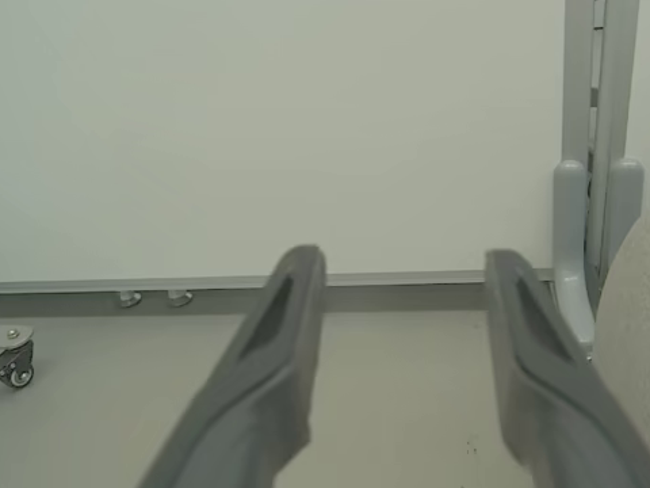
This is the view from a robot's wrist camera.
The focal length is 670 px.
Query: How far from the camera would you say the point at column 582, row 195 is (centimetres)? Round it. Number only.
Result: 80
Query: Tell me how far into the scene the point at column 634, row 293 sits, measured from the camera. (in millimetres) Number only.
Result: 469
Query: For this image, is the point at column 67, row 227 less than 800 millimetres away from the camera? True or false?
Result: false
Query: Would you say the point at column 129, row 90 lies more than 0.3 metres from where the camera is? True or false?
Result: true
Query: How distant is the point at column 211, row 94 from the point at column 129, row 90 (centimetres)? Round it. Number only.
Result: 11
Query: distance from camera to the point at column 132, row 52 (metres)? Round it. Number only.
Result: 0.83
